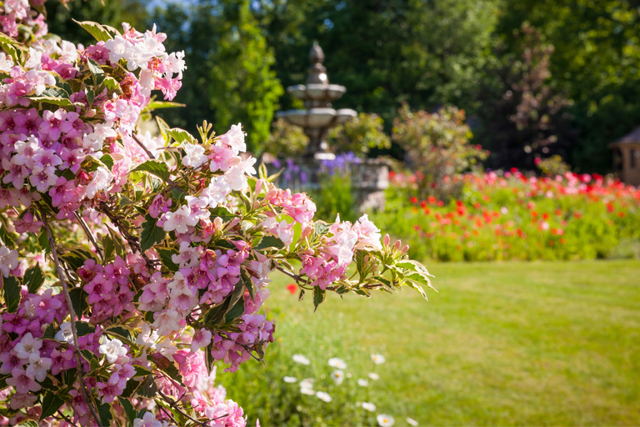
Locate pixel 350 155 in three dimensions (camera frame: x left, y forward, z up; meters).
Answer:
(-0.52, 9.12, 1.00)

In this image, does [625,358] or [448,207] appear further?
[448,207]

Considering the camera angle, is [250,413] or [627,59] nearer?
[250,413]

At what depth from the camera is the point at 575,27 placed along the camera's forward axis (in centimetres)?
2183

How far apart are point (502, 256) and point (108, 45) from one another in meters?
7.69

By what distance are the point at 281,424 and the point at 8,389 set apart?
174 centimetres

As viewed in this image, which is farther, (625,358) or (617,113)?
(617,113)

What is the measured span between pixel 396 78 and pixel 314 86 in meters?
12.4

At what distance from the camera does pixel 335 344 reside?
3758 millimetres

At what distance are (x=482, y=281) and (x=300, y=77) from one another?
699 inches

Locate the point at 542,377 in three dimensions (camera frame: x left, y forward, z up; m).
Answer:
(-1.70, 4.05, -1.26)

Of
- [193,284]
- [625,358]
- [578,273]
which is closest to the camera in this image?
[193,284]

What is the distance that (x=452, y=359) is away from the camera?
4.37 meters

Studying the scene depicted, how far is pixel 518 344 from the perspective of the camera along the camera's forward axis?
4715 mm

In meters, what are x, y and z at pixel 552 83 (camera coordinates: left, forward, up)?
(-9.55, 21.73, 5.33)

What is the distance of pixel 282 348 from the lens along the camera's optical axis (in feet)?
10.9

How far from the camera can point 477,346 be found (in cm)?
464

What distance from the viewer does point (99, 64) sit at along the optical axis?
1148 millimetres

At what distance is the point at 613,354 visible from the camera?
4.48 m

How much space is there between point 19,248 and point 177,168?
0.56 metres

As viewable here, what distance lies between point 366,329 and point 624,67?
2230 cm

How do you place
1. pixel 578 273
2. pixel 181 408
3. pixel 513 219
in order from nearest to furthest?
pixel 181 408, pixel 578 273, pixel 513 219

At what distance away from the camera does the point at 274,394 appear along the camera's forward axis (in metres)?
2.98
